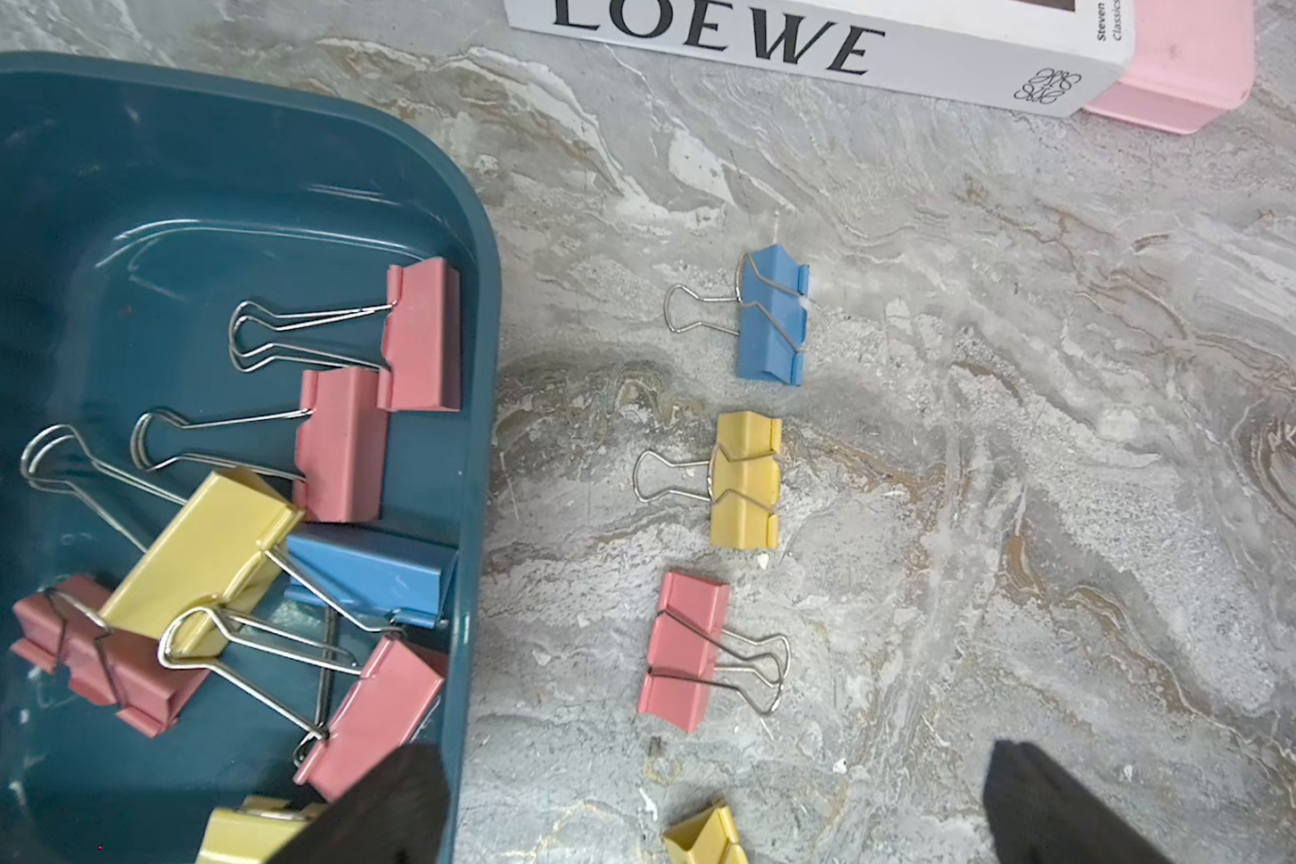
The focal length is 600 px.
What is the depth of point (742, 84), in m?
0.272
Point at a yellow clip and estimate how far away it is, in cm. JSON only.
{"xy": [205, 557], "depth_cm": 18.7}
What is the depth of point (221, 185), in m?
0.211
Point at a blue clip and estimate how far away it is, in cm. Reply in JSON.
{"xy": [383, 576], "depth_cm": 20.8}
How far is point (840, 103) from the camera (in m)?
0.282
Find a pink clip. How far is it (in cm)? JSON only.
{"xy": [425, 331], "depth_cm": 21.6}
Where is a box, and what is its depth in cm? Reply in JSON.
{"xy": [972, 4], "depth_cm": 25.4}
